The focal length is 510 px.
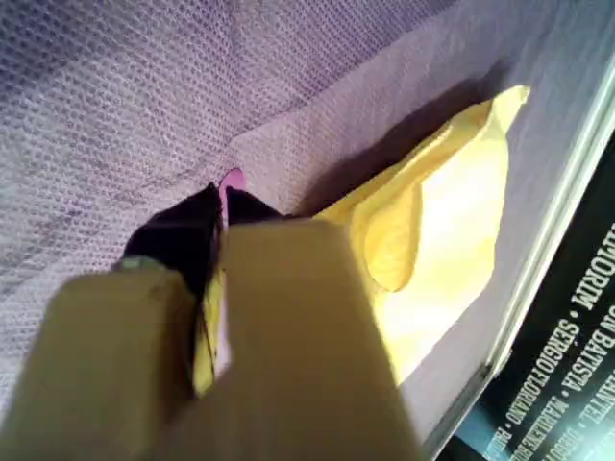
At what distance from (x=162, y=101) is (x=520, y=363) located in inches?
34.77

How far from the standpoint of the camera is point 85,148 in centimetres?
8.9

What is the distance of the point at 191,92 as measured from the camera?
10.1 cm

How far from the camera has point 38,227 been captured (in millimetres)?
89

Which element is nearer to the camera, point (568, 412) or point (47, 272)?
point (47, 272)

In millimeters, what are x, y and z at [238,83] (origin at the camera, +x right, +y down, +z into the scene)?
(-10, -33, 109)

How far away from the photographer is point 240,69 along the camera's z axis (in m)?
0.107

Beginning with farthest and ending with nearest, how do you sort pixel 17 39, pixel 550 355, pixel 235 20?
pixel 550 355 > pixel 235 20 > pixel 17 39

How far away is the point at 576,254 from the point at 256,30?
0.660 m

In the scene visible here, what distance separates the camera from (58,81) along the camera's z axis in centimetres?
7.9

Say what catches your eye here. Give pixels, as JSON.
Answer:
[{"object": "cloth", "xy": [432, 241]}]

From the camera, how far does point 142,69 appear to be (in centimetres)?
9.0

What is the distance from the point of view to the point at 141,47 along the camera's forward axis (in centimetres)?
8.7

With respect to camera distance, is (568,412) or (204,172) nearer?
(204,172)

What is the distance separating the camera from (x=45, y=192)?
0.087 m

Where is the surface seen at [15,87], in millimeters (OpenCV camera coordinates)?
(-41, -23, 75)
